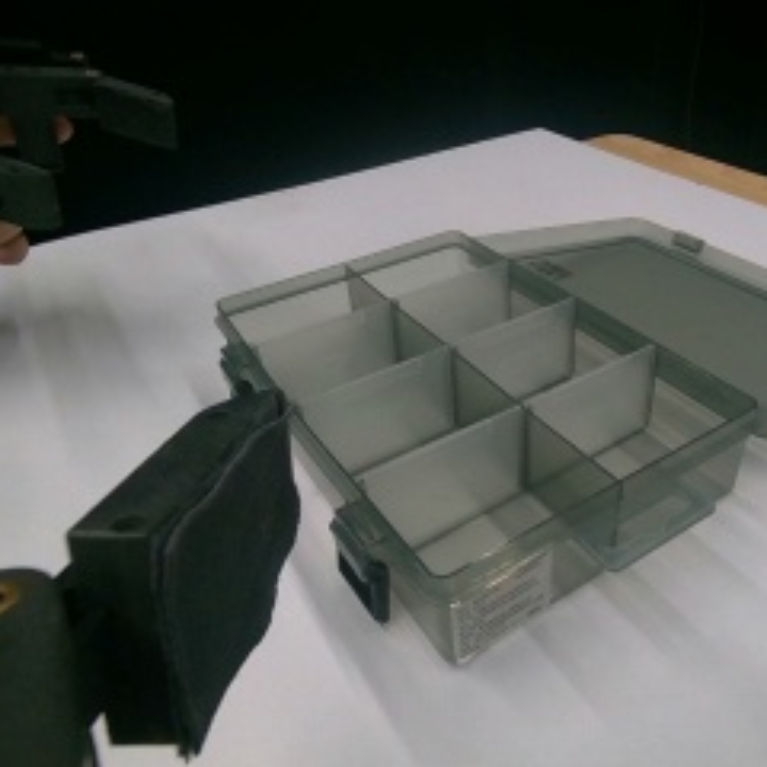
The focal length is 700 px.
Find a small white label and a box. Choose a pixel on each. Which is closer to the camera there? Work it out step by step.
Small white label: at (496, 612), depth ≈ 20.1 cm
Box: at (532, 375), depth ≈ 30.6 cm
Compare the depths: 20.1 < 30.6
Closer to the camera: small white label
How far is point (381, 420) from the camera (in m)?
0.268
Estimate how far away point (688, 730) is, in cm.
18.7
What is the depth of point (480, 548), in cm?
24.1
